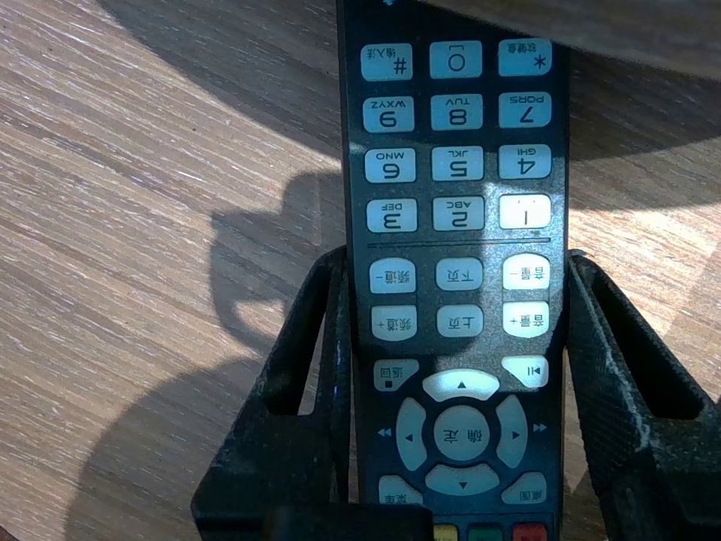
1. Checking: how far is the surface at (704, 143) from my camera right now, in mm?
117
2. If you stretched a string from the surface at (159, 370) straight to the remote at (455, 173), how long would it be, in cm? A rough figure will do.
11
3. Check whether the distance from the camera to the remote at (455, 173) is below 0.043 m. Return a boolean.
false
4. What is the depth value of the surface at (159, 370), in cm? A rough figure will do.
14
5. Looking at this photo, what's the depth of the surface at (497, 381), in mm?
90
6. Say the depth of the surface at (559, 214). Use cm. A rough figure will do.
9
